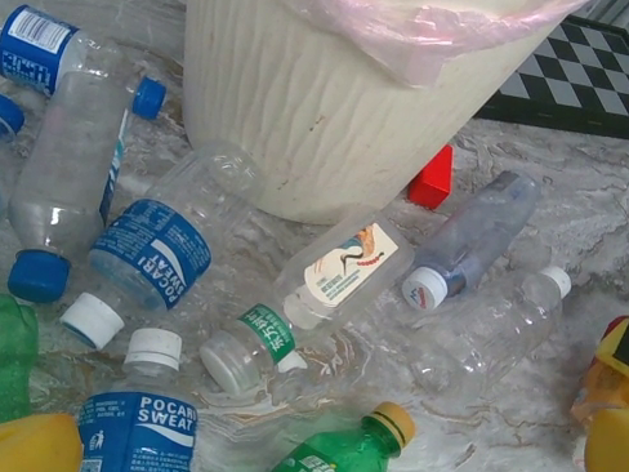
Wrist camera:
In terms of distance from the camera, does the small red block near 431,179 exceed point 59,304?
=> yes
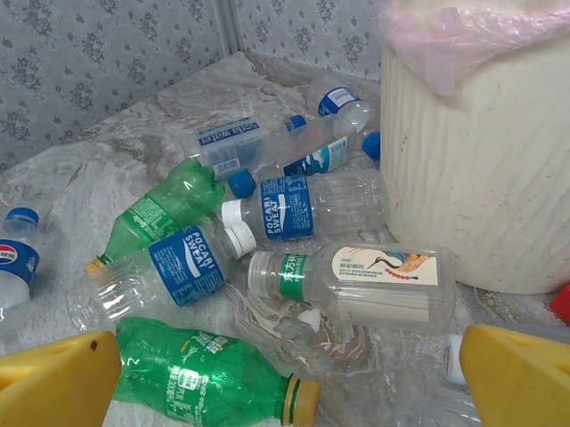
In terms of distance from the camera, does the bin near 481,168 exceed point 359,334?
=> no
